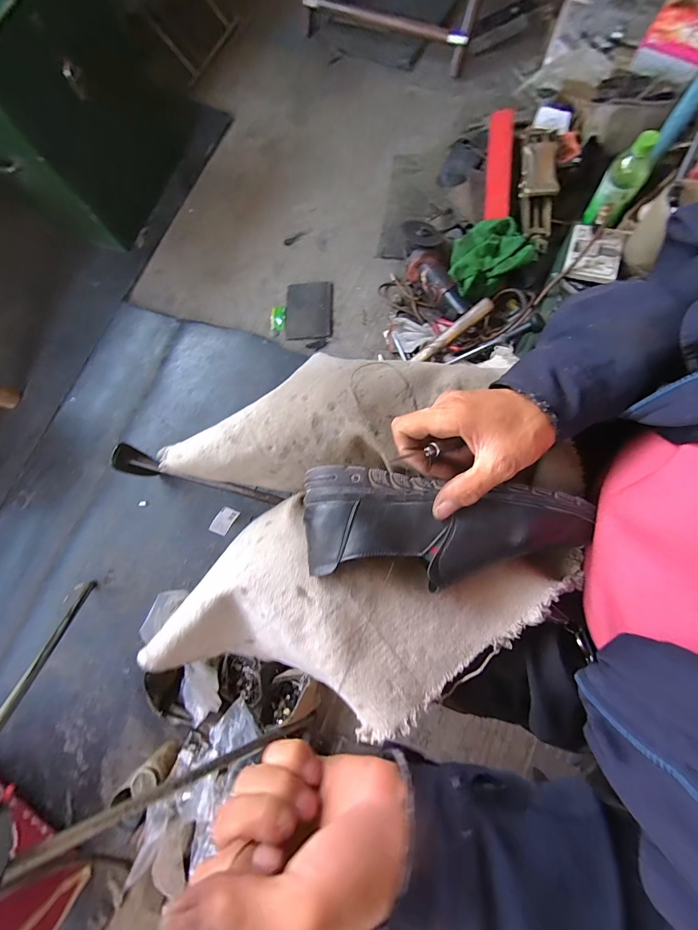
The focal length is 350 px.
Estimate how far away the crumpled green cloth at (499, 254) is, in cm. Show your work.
Edge pixels: (463, 298), (532, 241)
Real size ~ 18.2 cm
Size in pixels = sqrt((532 - 463)**2 + (298 - 241)**2) = 89 px
Depth = focal length * real size / size in pixels = 350 * 18.2 / 89 = 71.6 cm
